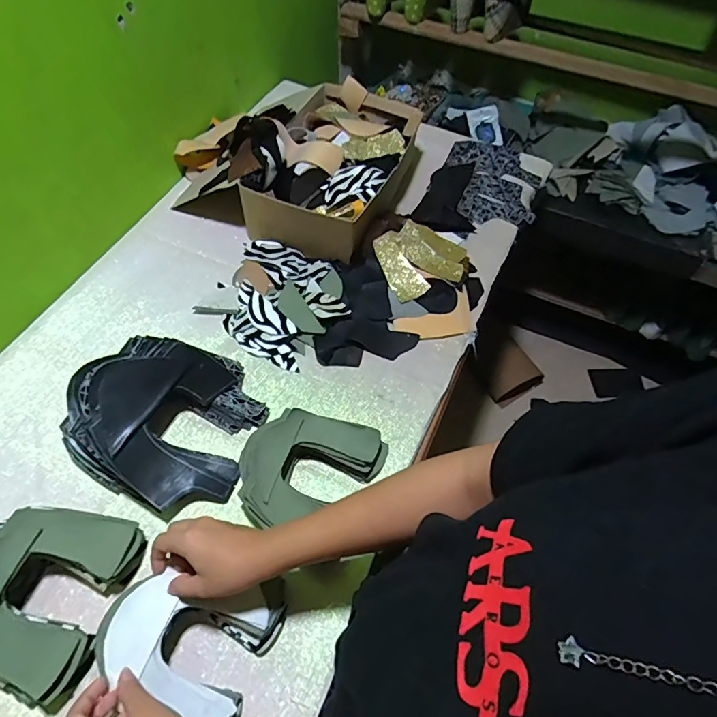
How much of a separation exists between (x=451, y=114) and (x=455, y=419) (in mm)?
881

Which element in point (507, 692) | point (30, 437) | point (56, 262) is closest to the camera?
point (507, 692)

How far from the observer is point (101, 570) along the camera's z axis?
0.490m

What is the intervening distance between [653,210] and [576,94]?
0.347m

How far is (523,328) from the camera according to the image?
1.598m

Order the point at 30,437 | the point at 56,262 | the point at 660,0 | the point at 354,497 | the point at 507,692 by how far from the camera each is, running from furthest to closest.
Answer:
the point at 660,0 > the point at 56,262 > the point at 30,437 > the point at 354,497 > the point at 507,692

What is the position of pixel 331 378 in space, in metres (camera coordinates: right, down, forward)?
(-0.039, 0.029, 0.671)

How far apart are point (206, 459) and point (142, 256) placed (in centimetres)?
38.4

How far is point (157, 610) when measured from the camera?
17.86 inches

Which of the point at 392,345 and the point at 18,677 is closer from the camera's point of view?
the point at 18,677

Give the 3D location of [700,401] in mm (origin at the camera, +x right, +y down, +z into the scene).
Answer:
(158, 20, 216)

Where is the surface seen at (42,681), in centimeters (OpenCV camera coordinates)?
(-30.1, 30.8, 44.4)

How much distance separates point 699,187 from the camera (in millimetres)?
1020

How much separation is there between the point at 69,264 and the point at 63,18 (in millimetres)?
316

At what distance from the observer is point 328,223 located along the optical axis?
0.694 metres

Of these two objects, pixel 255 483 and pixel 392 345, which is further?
pixel 392 345

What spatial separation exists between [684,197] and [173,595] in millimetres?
1197

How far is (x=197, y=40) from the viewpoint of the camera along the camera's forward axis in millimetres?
770

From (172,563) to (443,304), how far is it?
1.655 feet

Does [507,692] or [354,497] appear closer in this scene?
[507,692]

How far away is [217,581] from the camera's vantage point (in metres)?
0.433

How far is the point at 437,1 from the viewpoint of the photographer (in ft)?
3.458

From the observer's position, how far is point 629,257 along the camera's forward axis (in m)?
1.014
